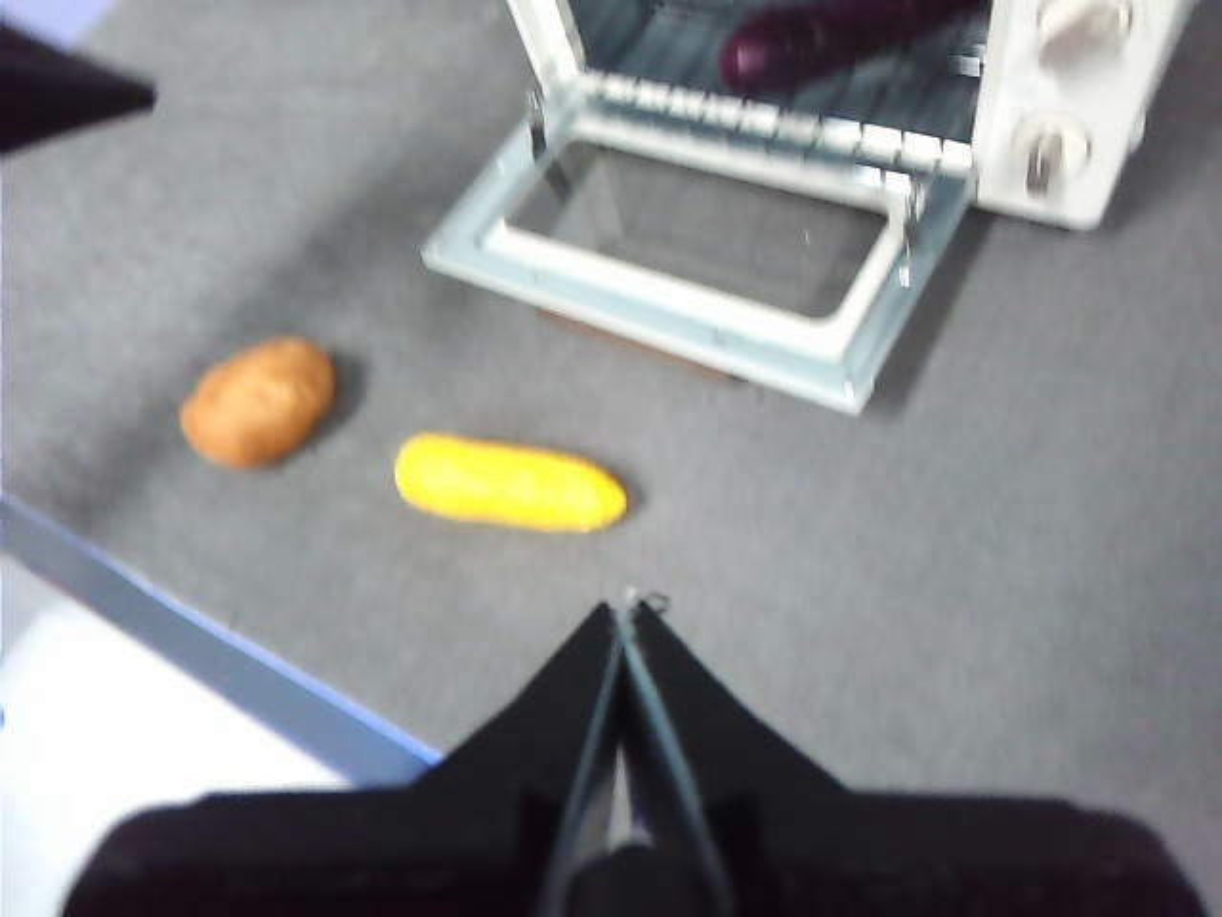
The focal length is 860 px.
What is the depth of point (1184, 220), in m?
0.484
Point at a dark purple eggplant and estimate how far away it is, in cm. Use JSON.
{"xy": [783, 46], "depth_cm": 44.7}
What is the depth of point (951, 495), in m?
0.445
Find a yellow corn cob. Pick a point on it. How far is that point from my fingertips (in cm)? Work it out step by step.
Where the fingertips would meet: at (625, 622), depth ≈ 13.4 cm
Yellow corn cob: at (451, 476), depth ≈ 46.7 cm
Ahead = object depth - fingertip depth = 46.7 - 13.4 = 33.3 cm
Right of the fingertips ≈ -9.5 cm
Down from the fingertips ≈ -1.5 cm
Total distance = sqrt(ahead^2 + right^2 + down^2) = sqrt(33.3^2 + (-9.5)^2 + (-1.5)^2) = 34.7 cm
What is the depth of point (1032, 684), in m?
0.397
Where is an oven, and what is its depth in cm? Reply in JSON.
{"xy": [728, 214], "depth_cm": 56.1}
